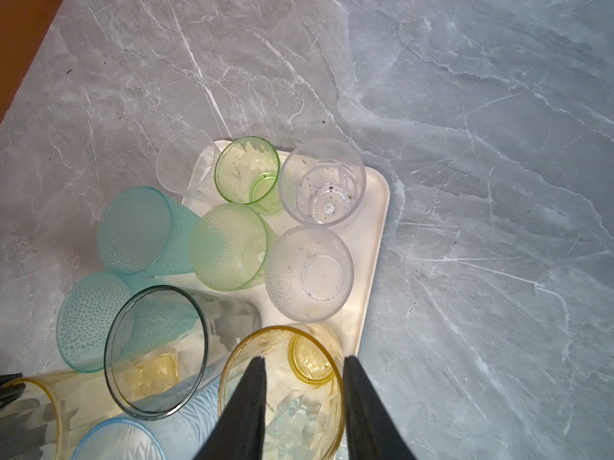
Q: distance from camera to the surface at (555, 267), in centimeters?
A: 27.3 cm.
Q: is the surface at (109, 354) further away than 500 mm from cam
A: No.
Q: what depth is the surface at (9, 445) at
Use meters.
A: 0.209 m.
